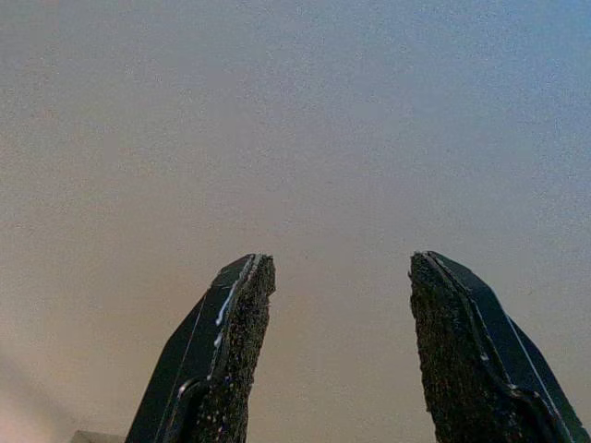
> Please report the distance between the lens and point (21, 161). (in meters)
Somewhere near 0.276m.
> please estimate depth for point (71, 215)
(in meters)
0.308m, roughly.
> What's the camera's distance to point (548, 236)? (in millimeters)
Roughly 241mm from the viewpoint.
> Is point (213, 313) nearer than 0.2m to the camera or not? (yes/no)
yes
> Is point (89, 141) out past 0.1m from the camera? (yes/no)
yes
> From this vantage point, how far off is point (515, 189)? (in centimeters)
Roughly 22.2cm from the viewpoint.
